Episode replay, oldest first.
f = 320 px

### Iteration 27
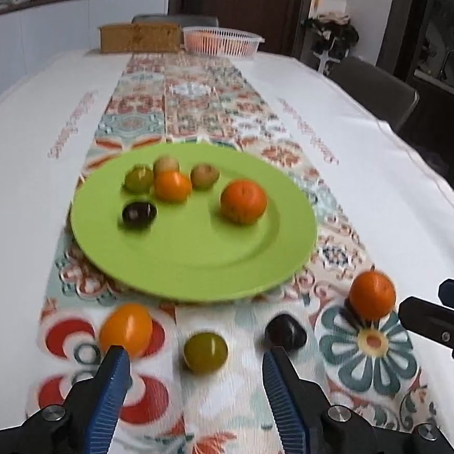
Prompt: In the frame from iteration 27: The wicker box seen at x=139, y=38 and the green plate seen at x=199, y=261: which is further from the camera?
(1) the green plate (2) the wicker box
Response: (2) the wicker box


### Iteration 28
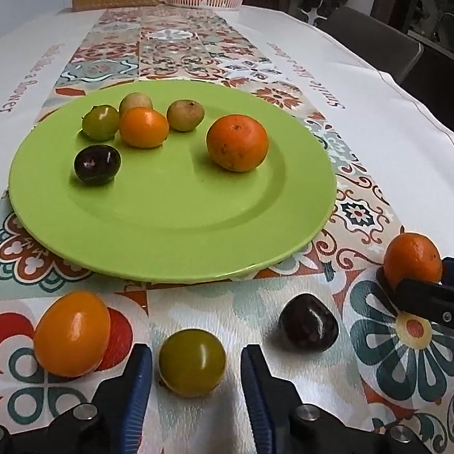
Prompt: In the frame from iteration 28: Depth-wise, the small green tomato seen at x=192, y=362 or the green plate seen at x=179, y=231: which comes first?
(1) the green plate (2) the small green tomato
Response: (2) the small green tomato

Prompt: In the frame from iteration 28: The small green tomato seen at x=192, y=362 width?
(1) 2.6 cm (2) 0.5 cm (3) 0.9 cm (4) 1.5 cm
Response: (1) 2.6 cm

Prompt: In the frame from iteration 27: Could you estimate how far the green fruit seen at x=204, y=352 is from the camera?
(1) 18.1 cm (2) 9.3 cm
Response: (1) 18.1 cm

